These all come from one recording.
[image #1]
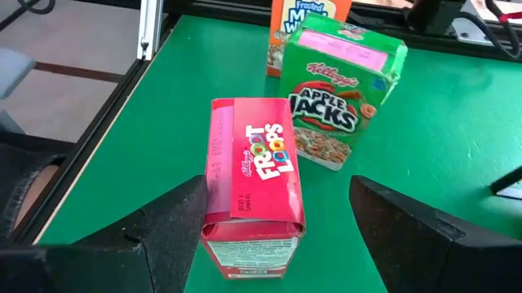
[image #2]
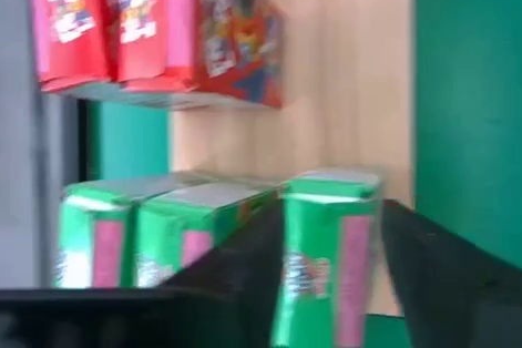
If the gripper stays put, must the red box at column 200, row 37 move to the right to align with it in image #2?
yes
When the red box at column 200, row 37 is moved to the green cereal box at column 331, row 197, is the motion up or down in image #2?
down
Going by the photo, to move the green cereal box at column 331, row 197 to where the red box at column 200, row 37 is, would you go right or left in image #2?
left
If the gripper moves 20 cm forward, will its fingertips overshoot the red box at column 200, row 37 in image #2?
yes
